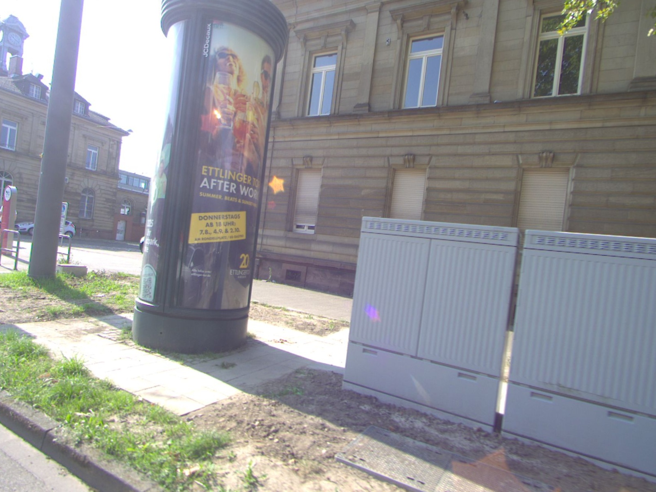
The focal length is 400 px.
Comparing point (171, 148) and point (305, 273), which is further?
point (305, 273)

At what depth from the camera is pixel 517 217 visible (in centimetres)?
1060

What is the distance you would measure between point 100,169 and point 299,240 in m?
32.1

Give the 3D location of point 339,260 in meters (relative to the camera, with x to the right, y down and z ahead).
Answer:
(0.35, 0.43, 12.79)

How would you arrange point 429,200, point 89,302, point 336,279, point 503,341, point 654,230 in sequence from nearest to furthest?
point 503,341 → point 89,302 → point 654,230 → point 429,200 → point 336,279

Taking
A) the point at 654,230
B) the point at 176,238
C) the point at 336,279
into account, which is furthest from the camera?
the point at 336,279

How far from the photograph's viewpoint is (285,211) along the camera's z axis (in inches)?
547

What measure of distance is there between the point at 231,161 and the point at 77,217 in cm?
3748

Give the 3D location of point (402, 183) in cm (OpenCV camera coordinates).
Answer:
(223, -181, 1232)

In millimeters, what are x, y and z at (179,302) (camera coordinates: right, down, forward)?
(-1806, 659, 4812)

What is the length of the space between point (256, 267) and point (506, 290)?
343cm

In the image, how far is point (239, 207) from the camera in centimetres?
508

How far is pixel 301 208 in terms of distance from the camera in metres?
14.0

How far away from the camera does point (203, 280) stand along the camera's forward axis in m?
4.89

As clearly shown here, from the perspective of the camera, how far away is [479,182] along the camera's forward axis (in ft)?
36.1

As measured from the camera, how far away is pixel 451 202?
11297 millimetres

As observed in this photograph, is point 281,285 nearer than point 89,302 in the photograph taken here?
No

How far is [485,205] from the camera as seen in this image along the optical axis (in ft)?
35.7

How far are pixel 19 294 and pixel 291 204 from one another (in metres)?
8.55

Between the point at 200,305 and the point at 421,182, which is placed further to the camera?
the point at 421,182

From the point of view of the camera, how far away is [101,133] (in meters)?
37.0

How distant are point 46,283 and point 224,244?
4889 mm

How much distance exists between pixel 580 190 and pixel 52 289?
1158cm
